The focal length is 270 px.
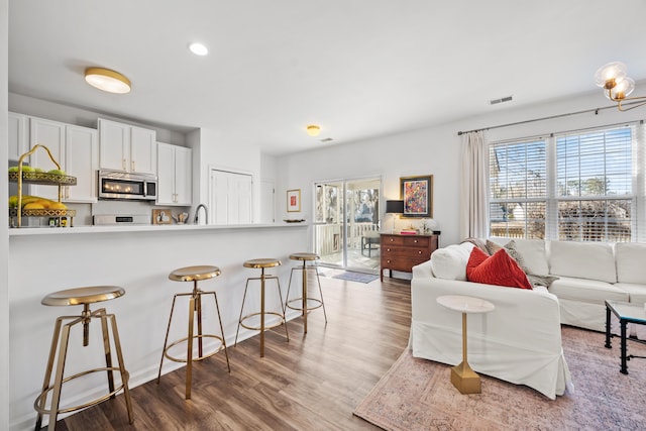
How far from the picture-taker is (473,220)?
13.8ft

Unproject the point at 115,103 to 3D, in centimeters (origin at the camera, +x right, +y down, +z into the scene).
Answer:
(-284, -154, 375)

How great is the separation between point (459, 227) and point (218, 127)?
4434 mm

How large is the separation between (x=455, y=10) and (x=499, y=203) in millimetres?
3058

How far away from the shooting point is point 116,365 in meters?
1.80

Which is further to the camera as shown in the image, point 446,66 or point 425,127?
point 425,127

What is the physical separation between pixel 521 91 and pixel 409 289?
3.07 meters

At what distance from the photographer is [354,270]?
5.81 m

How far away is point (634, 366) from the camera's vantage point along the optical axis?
206 centimetres

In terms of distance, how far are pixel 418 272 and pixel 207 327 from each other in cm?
188

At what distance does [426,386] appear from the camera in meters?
1.87

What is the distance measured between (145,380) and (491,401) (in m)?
2.31

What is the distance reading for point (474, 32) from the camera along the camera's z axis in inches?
91.3

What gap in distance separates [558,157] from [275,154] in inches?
216

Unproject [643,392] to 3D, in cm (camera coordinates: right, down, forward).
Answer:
(208, 114, 178)

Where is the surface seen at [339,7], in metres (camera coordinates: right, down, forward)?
(0.12, -1.54, 2.04)

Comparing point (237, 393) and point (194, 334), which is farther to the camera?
point (194, 334)

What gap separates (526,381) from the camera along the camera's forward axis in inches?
71.9

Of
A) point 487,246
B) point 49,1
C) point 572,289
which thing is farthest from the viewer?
point 487,246

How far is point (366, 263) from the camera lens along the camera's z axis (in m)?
5.82

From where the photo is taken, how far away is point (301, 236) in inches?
131

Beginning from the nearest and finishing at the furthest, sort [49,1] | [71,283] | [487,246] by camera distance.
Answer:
[71,283] < [49,1] < [487,246]
